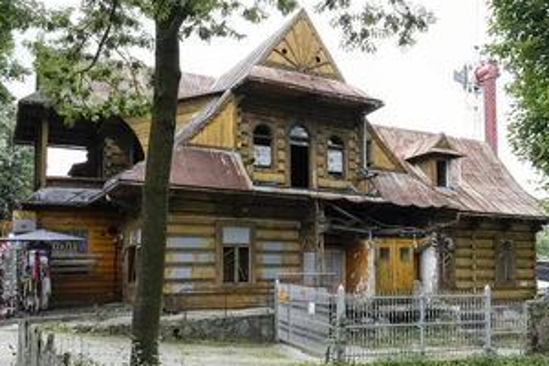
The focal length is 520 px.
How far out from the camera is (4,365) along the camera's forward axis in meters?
9.34

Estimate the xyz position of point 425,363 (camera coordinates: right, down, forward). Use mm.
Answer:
(3623, 4344, 12183)

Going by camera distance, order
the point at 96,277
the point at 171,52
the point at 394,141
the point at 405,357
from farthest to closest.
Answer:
the point at 394,141, the point at 96,277, the point at 405,357, the point at 171,52

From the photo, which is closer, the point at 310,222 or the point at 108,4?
the point at 108,4

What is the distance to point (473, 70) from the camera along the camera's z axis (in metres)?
64.6

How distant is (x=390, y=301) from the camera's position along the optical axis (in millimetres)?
14914

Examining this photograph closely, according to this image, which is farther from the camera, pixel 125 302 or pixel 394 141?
pixel 394 141

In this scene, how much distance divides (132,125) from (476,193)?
15.7 m

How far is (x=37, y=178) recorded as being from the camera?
801 inches

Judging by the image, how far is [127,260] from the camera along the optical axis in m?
18.7

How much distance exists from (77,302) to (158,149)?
52.1ft

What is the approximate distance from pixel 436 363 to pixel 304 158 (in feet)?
30.9

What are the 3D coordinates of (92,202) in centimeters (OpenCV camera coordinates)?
(-661, 75, 1897)

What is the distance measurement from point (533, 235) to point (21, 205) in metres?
22.8

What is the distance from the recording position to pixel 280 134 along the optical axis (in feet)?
61.5

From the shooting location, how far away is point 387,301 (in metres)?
15.1

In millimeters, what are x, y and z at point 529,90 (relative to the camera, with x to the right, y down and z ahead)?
(7083, -2507, 14884)

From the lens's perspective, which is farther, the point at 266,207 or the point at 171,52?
the point at 266,207

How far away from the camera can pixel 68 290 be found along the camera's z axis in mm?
19693

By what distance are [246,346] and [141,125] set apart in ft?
29.7

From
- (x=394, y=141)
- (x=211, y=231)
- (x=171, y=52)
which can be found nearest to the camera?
(x=171, y=52)

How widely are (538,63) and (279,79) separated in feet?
25.9

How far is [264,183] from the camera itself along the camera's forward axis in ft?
58.3
